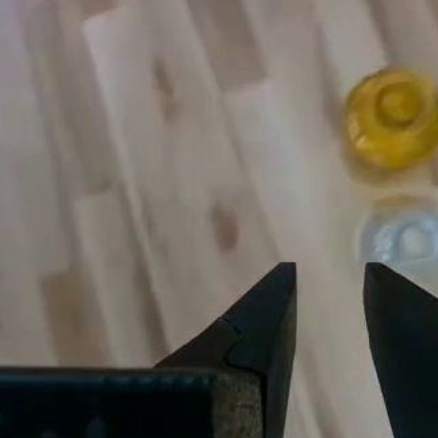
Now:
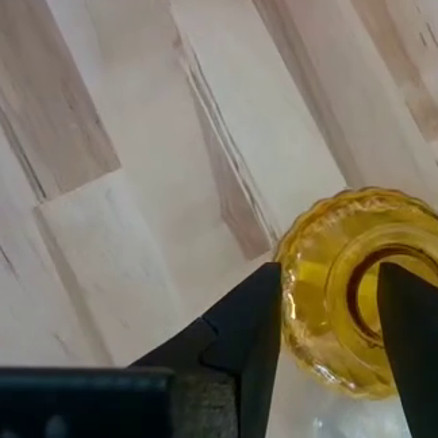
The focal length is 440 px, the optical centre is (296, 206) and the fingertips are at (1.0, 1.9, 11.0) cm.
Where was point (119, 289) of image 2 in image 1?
[261, 148]
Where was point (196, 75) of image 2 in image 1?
[320, 29]
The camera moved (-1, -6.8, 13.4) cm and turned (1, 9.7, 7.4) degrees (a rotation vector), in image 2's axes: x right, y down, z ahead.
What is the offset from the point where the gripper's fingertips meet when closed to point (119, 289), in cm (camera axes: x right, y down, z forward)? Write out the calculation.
Same point in image 1: (261, 148)
Lens distortion: small
Corrected for the turn = (261, 148) rotated by (-1, -9.7, -7.4) degrees = (178, 164)
Shift in y = 164 - 289 = -125 px
Pixels from centre = 164 - 206 = -42 px
Depth = (focal length * move down - pixels from centre * move ahead) / shift = (440 * (-6.8) - (-42) * 13.4) / (-125) = (-2992 - (-562.8)) / (-125) = -2429.2 / (-125) = 19.4 cm
Right of the camera = (x - centre x) * depth / focal length = (119 - 296) * 19.4 / 440 = -7.8 cm
Down from the camera = (y - centre y) * depth / focal length = (289 - 206) * 19.4 / 440 = 3.7 cm
From the fingertips = (right, down, depth) - fingertips = (-7.8, 3.7, 19.4) - (1.0, 1.9, 11.0) = (-8.8, 1.8, 8.4) cm
If I closed now, would that point be between the fingertips? no
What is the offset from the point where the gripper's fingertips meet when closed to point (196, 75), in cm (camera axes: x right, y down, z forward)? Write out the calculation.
Same point in image 1: (320, 29)
Lens distortion: small
Corrected for the turn = (320, 29) rotated by (-1, -9.7, -7.4) degrees = (223, 39)
Shift in y = 39 - 75 = -36 px
Pixels from centre = 39 - 206 = -167 px
Depth = (focal length * move down - pixels from centre * move ahead) / shift = (440 * (-6.8) - (-167) * 13.4) / (-36) = (-2992 - (-2237.8)) / (-36) = -754.2 / (-36) = 21.0 cm
Right of the camera = (x - centre x) * depth / focal length = (196 - 296) * 21.0 / 440 = -4.8 cm
Down from the camera = (y - centre y) * depth / focal length = (75 - 206) * 21.0 / 440 = -6.3 cm
From the fingertips = (right, down, depth) - fingertips = (-4.8, -6.3, 21.0) - (1.0, 1.9, 11.0) = (-5.8, -8.2, 10.0) cm
If I closed now, would that point be between the fingertips? no
